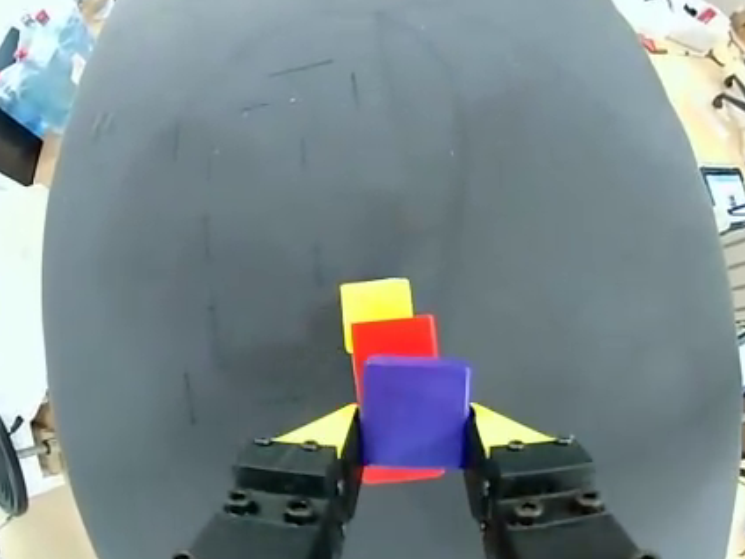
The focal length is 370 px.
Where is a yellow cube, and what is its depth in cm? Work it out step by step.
Pixel: (378, 297)
Opposite edges: (343, 318), (411, 310)
Apparent span = sqrt((411 - 343)**2 + (318 - 310)**2) = 68 px
True span ~ 3.0 cm
Depth = focal length * true span / apparent span = 370 * 3.0 / 68 = 16.3 cm
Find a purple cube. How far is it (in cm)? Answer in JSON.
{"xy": [417, 398], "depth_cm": 10.3}
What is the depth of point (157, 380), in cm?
22.6
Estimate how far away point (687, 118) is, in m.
1.226
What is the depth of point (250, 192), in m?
0.258
